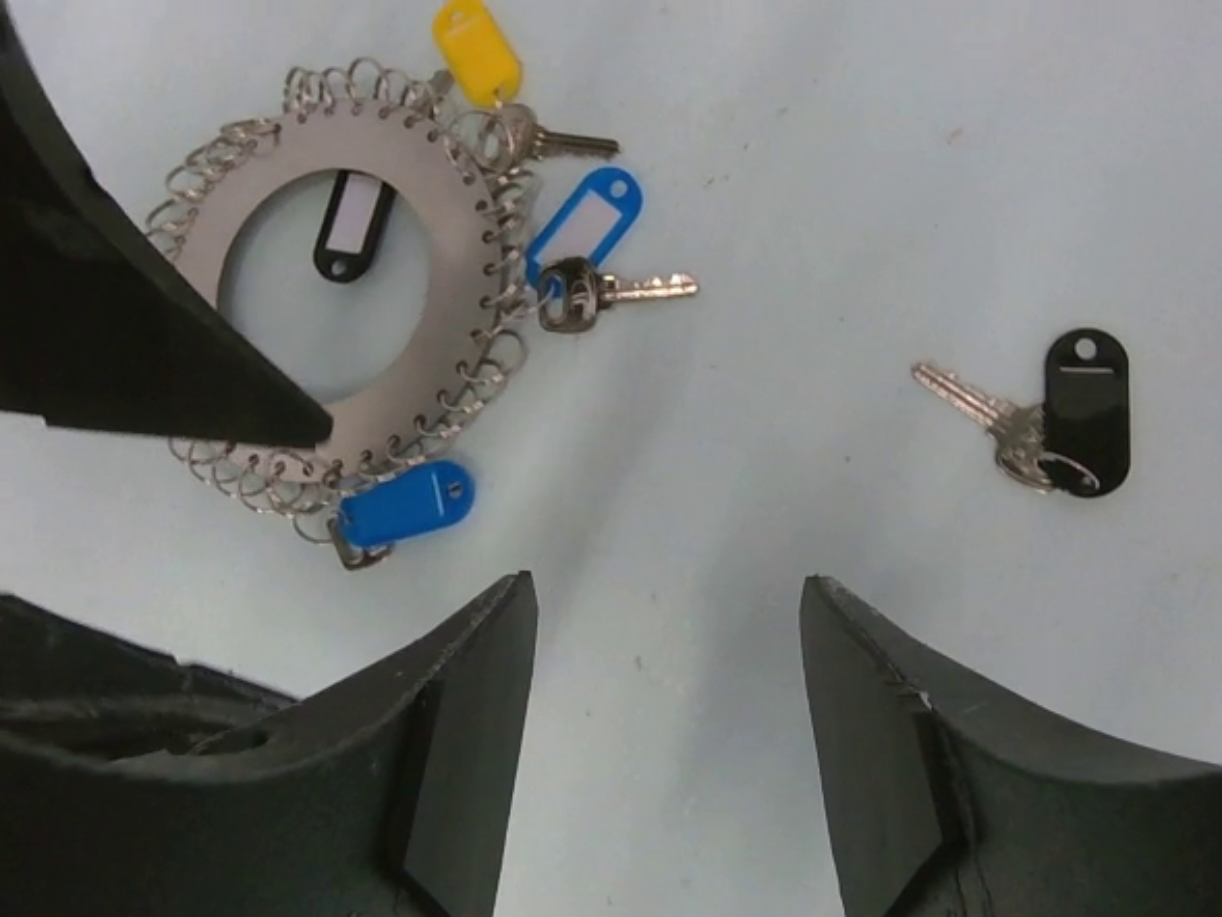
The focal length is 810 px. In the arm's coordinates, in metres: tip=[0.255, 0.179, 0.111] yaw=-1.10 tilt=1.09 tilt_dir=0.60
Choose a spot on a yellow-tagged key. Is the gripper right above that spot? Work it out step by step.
Yellow-tagged key: at (476, 50)
Where the gripper would land: (750, 618)
Gap right in the image: about -0.092 m
Gap up in the image: about 0.201 m
Image right, in the arm's axes = (cos(yaw), sin(yaw)) = (cos(-1.10), sin(-1.10)) = (0.454, -0.891)
Image up, in the arm's axes = (-sin(yaw), cos(yaw)) = (0.891, 0.454)
Move = gap right * image right + gap up * image up = -0.092 * (0.454, -0.891) + 0.201 * (0.891, 0.454) = (0.137, 0.173) m
New position = tip + move = (0.255, 0.179) + (0.137, 0.173) = (0.392, 0.352) m
Length of the move = sqrt(0.137^2 + 0.173^2) = 0.221 m
Lined up (within 0.02 m)? 0.221 >= 0.02, so no
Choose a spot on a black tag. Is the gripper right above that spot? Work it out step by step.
Black tag: at (353, 225)
Where the gripper would land: (750, 618)
Gap right in the image: about -0.140 m
Gap up in the image: about 0.142 m
Image right, in the arm's axes = (cos(yaw), sin(yaw)) = (cos(-1.10), sin(-1.10)) = (0.454, -0.891)
Image up, in the arm's axes = (-sin(yaw), cos(yaw)) = (0.891, 0.454)
Move = gap right * image right + gap up * image up = -0.140 * (0.454, -0.891) + 0.142 * (0.891, 0.454) = (0.063, 0.189) m
New position = tip + move = (0.255, 0.179) + (0.063, 0.189) = (0.318, 0.368) m
Length of the move = sqrt(0.063^2 + 0.189^2) = 0.199 m
Lined up (within 0.02 m)? 0.199 >= 0.02, so no
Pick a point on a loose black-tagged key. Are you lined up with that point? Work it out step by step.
Loose black-tagged key: at (1086, 409)
Where the gripper would land: (750, 618)
Gap right in the image: about 0.096 m
Gap up in the image: about 0.056 m
Image right, in the arm's axes = (cos(yaw), sin(yaw)) = (cos(-1.10), sin(-1.10)) = (0.454, -0.891)
Image up, in the arm's axes = (-sin(yaw), cos(yaw)) = (0.891, 0.454)
Move = gap right * image right + gap up * image up = 0.096 * (0.454, -0.891) + 0.056 * (0.891, 0.454) = (0.093, -0.060) m
New position = tip + move = (0.255, 0.179) + (0.093, -0.060) = (0.348, 0.119) m
Length of the move = sqrt(0.093^2 + (-0.060)^2) = 0.111 m
Lined up (within 0.02 m)? 0.111 >= 0.02, so no
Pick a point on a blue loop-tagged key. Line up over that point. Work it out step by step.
Blue loop-tagged key: at (588, 225)
Where the gripper would land: (750, 618)
Gap right in the image: about -0.051 m
Gap up in the image: about 0.131 m
Image right, in the arm's axes = (cos(yaw), sin(yaw)) = (cos(-1.10), sin(-1.10)) = (0.454, -0.891)
Image up, in the arm's axes = (-sin(yaw), cos(yaw)) = (0.891, 0.454)
Move = gap right * image right + gap up * image up = -0.051 * (0.454, -0.891) + 0.131 * (0.891, 0.454) = (0.094, 0.105) m
New position = tip + move = (0.255, 0.179) + (0.094, 0.105) = (0.349, 0.284) m
Length of the move = sqrt(0.094^2 + 0.105^2) = 0.141 m
Lined up before the move (within 0.02 m)? 0.141 >= 0.02, so no
